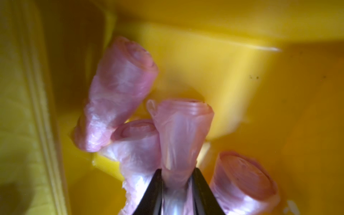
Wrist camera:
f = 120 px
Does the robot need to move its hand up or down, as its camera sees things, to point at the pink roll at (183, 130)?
Up
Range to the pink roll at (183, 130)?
7.4 cm
